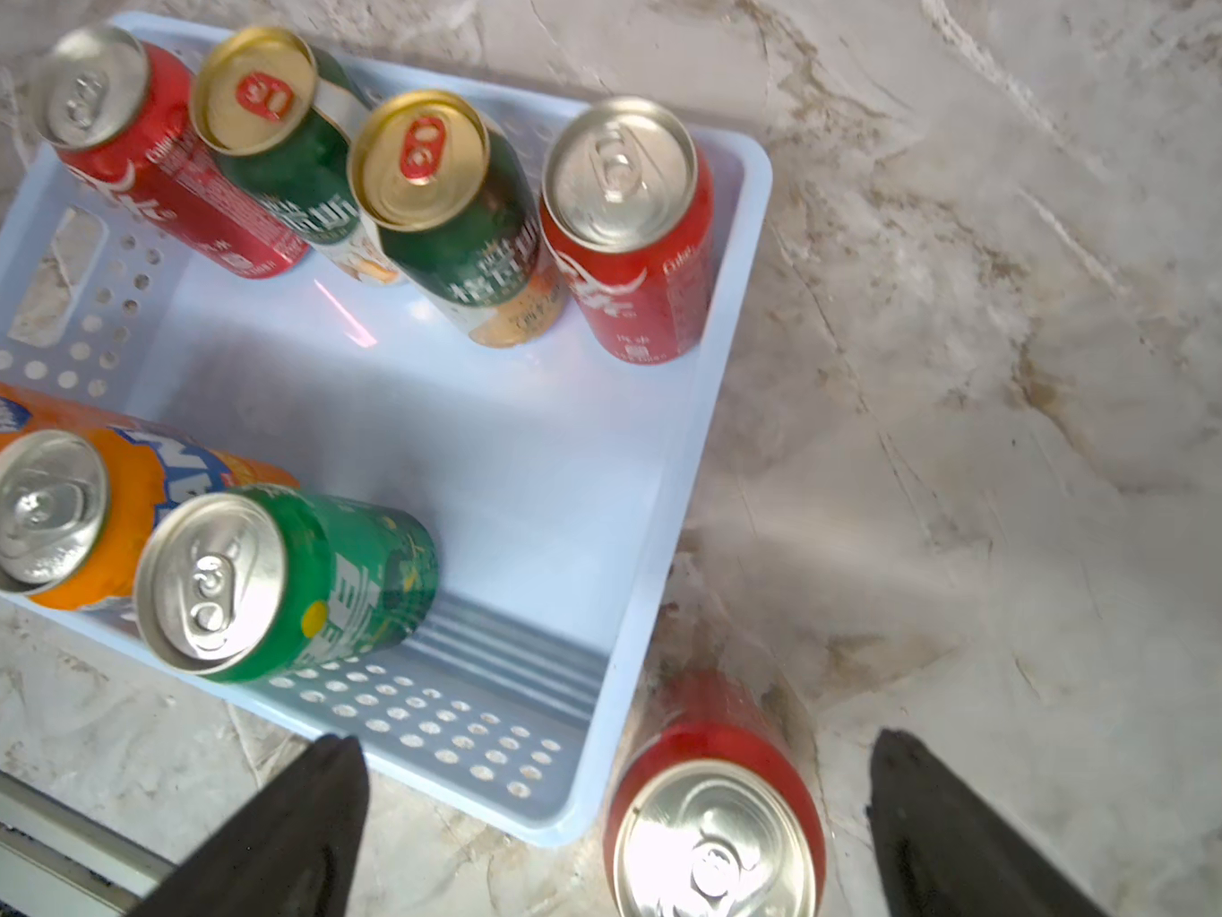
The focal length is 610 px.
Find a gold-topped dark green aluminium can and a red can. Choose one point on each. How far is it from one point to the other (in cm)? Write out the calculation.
Gold-topped dark green aluminium can: at (435, 174), depth ≈ 22.0 cm
Red can: at (113, 122), depth ≈ 24.7 cm
Difference in the image plane ≈ 14.4 cm
Depth difference = 24.7 - 22.0 = 2.7 cm
Distance = sqrt(difference in the image plane^2 + depth difference^2) = sqrt(14.4^2 + 2.7^2) = 14.7 cm
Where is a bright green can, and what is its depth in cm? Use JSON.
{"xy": [280, 577], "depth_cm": 19.6}
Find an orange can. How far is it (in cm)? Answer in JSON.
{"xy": [77, 492], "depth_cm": 21.3}
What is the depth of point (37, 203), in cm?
28.7
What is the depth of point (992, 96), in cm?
31.7
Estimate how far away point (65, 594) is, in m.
0.21
